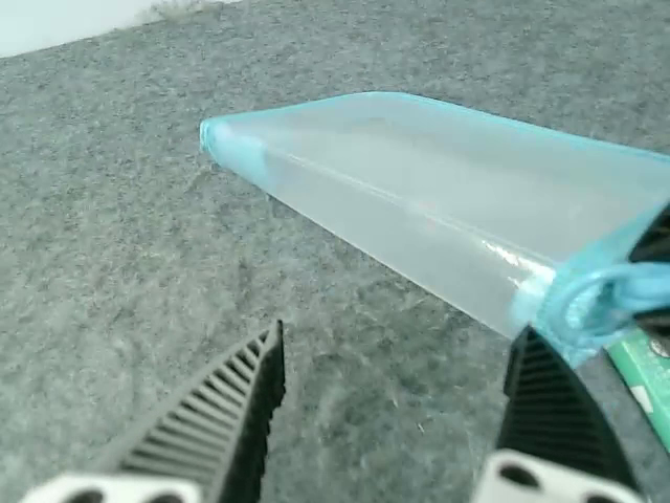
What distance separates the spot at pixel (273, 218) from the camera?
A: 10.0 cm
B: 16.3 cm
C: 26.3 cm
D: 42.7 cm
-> C
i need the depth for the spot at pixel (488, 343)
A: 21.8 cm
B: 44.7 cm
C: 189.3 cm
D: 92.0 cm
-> A
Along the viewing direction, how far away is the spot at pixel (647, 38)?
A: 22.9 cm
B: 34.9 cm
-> B
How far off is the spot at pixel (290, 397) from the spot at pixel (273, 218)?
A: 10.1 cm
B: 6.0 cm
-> A
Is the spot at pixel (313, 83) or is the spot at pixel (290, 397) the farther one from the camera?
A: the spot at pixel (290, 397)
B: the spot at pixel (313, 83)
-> B
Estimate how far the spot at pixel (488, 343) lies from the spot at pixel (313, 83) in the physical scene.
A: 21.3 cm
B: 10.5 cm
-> A
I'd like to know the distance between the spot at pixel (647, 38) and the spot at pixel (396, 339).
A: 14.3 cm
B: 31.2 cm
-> B
